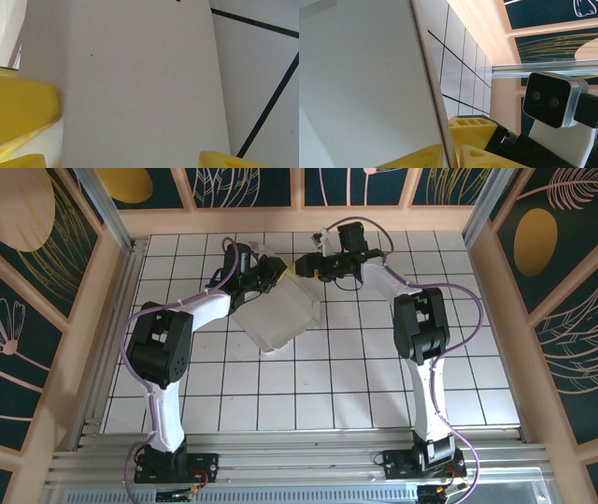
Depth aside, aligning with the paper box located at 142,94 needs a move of 11 millimeters to the right and 4 millimeters up.
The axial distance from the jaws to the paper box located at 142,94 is 42 millimeters.
